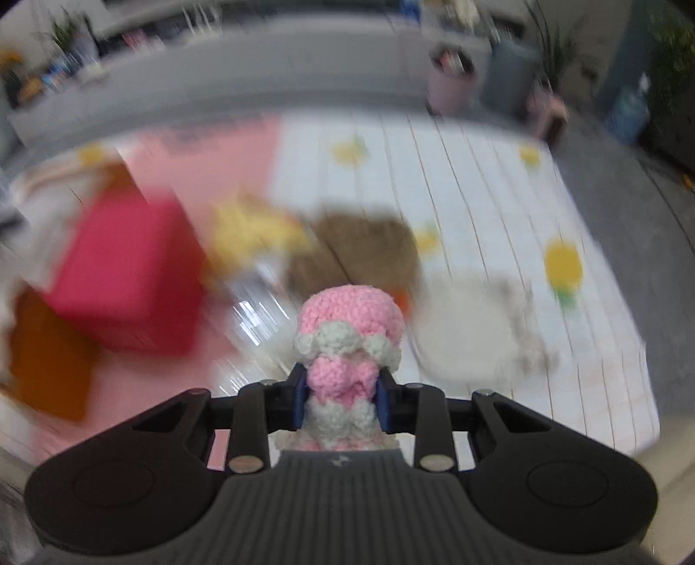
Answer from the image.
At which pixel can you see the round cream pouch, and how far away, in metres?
(469,330), 0.314m
